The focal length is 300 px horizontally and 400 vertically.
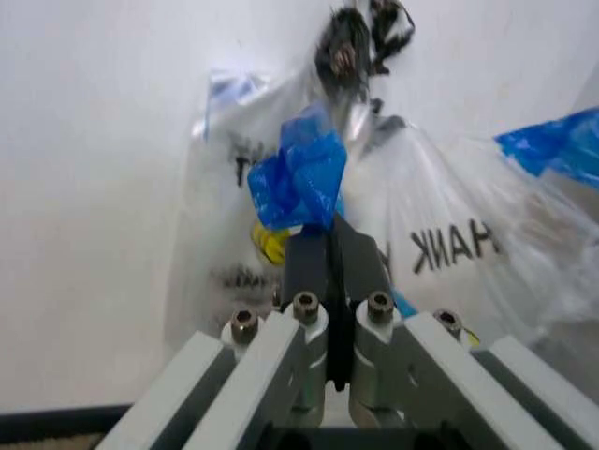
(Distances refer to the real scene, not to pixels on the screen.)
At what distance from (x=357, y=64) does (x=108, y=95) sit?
292 mm

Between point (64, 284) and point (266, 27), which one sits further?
point (64, 284)

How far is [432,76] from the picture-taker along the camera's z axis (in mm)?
461

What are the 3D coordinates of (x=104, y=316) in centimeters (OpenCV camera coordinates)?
(-29.3, 10.1, 44.9)

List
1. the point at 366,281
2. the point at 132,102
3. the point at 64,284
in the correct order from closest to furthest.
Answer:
the point at 366,281 → the point at 132,102 → the point at 64,284

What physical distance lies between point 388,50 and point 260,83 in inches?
7.02

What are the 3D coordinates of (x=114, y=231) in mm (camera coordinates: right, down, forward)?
(-247, 5, 401)

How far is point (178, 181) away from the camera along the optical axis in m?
0.402

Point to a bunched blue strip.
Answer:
[299, 178]

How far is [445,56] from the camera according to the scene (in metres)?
0.454

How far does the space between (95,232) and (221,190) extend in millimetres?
171

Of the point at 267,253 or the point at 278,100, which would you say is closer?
the point at 278,100

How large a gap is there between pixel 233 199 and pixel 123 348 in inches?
10.79

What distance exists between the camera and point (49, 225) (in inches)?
14.67

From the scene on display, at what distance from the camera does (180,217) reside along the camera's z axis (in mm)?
385

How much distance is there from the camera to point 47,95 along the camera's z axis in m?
0.319

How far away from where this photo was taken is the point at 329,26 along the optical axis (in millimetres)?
374

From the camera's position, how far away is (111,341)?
0.471 m
